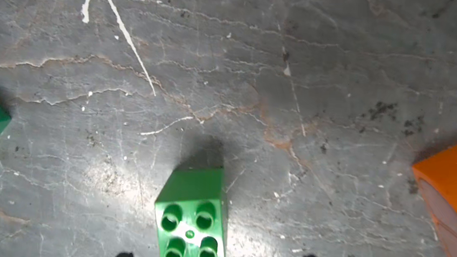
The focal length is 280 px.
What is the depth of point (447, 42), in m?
0.149
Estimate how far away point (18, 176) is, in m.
0.177
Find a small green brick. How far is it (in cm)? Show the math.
Pixel: (190, 219)
Endpoints: (155, 219), (223, 216)
Size in the image = √((223 - 155)² + (219 - 216)²) = 68 px
True size ≈ 3.3 cm
Depth = focal length · true size / size in the image = 280 · 3.3 / 68 = 13.6 cm
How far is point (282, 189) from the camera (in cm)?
16.7
